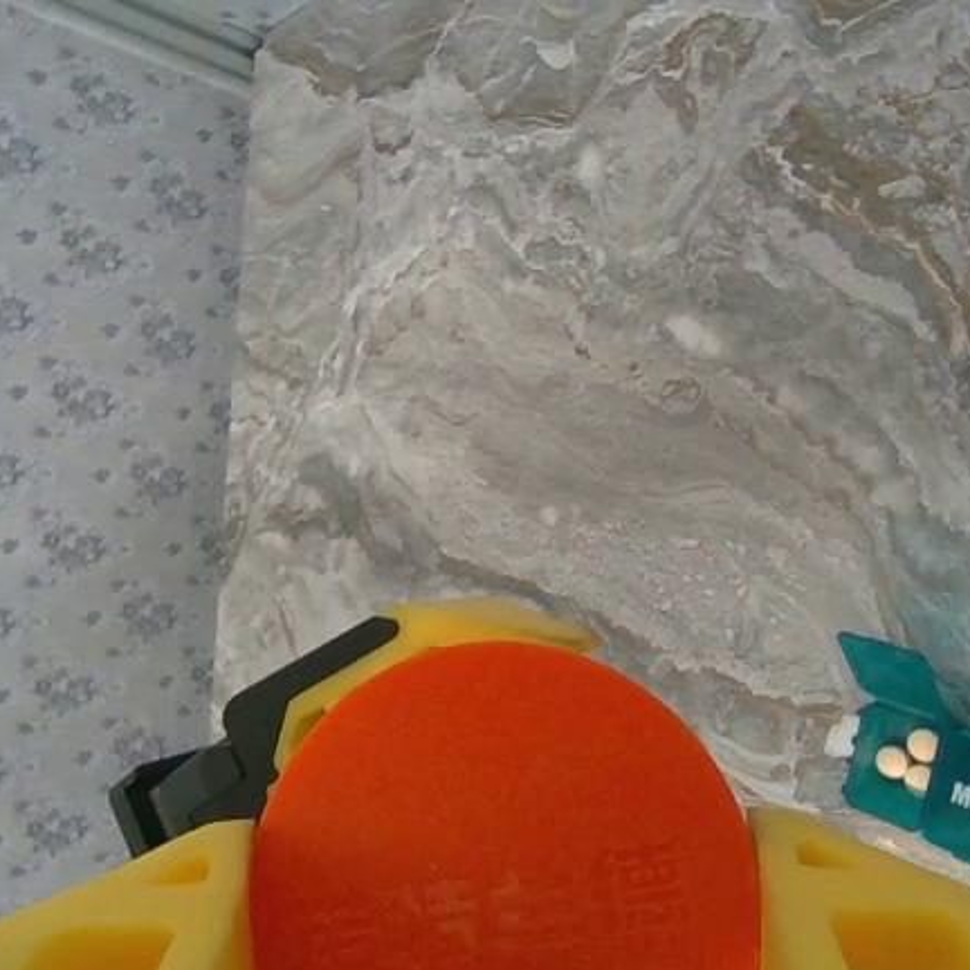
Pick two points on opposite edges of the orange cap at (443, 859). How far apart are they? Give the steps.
Actual size ≈ 4.7 cm
Opposite edges: (252, 859), (755, 859)
Size in pixels = 755 − 252 = 503 px
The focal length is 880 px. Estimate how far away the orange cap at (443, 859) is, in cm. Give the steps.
Depth = focal length × actual size ÷ size in pixels = 880 × 4.7 ÷ 503 = 8.2 cm
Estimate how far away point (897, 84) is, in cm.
31.9
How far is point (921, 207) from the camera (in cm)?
31.2
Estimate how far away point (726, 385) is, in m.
0.369
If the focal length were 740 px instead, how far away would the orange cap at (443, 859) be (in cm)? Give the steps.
Depth = focal length × actual size ÷ size in pixels = 740 × 4.7 ÷ 503 = 6.9 cm
